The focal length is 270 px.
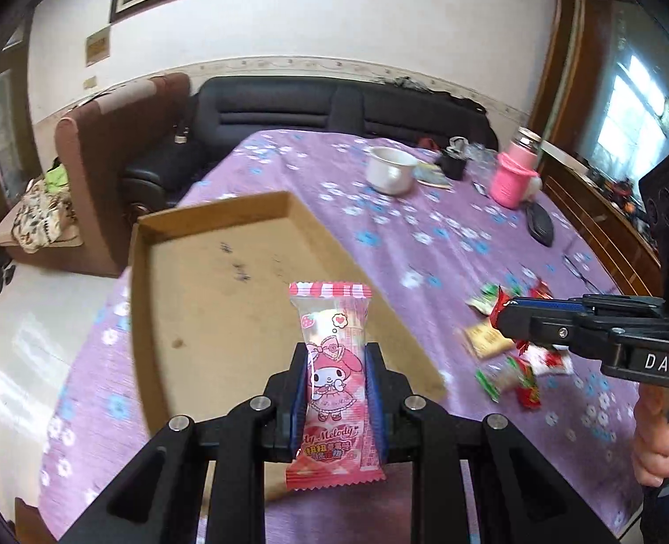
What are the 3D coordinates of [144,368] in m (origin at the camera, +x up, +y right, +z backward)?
(-0.072, -0.146, -0.161)

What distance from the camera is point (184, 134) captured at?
123.5 centimetres

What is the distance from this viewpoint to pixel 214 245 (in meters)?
0.300

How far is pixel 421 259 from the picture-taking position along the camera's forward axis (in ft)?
1.100

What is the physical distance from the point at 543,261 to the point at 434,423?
47.8 cm

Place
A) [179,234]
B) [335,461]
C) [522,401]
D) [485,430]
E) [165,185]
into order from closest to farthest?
[485,430] → [335,461] → [522,401] → [179,234] → [165,185]

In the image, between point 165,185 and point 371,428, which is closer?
point 371,428

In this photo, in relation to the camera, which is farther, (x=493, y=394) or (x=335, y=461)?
(x=493, y=394)

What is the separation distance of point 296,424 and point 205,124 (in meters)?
1.655

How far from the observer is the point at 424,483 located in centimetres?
4.6

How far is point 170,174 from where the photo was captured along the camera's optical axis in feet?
3.401

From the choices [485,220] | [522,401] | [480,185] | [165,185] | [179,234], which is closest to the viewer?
[522,401]

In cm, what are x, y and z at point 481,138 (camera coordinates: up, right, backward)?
(83.4, 90.5, -135.4)

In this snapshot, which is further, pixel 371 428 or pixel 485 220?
pixel 485 220

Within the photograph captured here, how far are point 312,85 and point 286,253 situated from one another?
1.380m

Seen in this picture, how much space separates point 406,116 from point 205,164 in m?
1.158

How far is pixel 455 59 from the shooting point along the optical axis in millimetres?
1211

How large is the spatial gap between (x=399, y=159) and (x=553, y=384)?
17.15 inches

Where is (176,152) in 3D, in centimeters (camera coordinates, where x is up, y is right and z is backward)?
(60.8, -80.0, -111.4)

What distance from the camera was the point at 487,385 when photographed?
21.6 cm

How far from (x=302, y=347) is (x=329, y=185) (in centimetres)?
38.5

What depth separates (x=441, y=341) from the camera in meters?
0.250

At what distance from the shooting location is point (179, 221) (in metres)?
0.290
